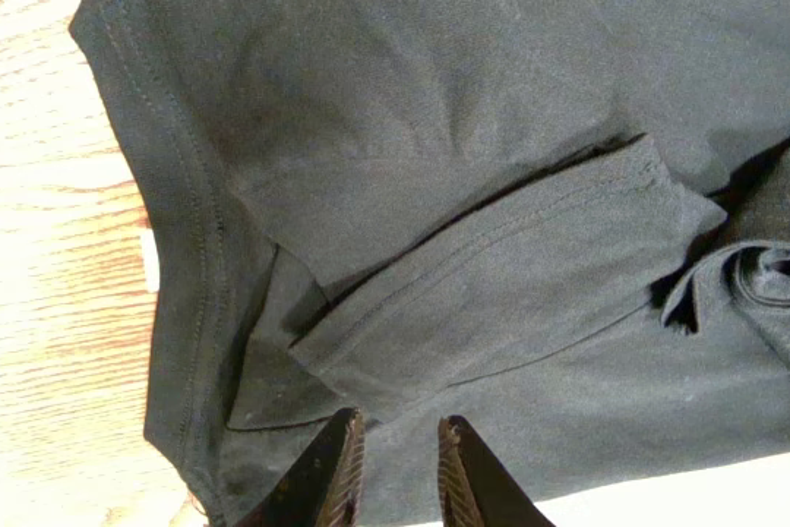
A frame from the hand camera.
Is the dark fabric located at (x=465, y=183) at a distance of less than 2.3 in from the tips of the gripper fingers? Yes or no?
no
